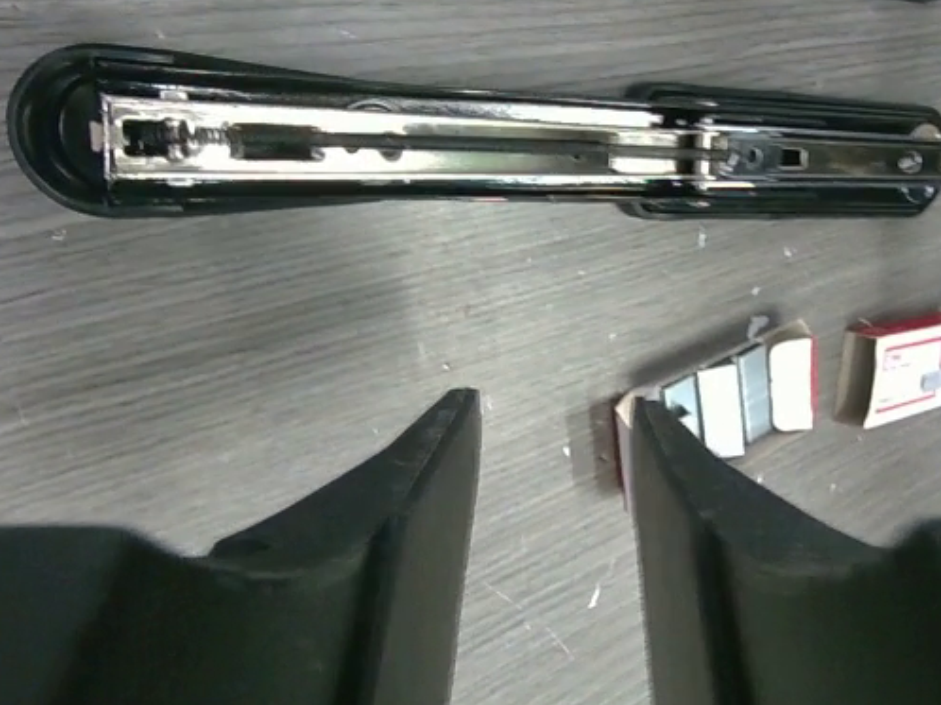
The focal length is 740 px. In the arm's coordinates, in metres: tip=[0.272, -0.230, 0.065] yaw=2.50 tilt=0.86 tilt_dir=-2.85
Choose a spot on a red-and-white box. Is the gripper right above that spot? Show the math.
Red-and-white box: pixel (907, 367)
Where the gripper would land: (442, 352)
Gap right in the image ~ 0.191 m
Gap up in the image ~ -0.031 m
Image right, in the arm's axes = (cos(yaw), sin(yaw)) = (cos(2.50), sin(2.50)) = (-0.801, 0.598)
Image up, in the arm's axes = (-sin(yaw), cos(yaw)) = (-0.598, -0.801)
Move = gap right * image right + gap up * image up = 0.191 * (-0.801, 0.598) + (-0.031) * (-0.598, -0.801) = (-0.134, 0.139) m
Target = tip + move = (0.272, -0.230) + (-0.134, 0.139) = (0.138, -0.091) m
Distance to move = sqrt((-0.134)**2 + 0.139**2) = 0.193 m
Lined up (within 0.02 m)? 0.193 >= 0.02, so no
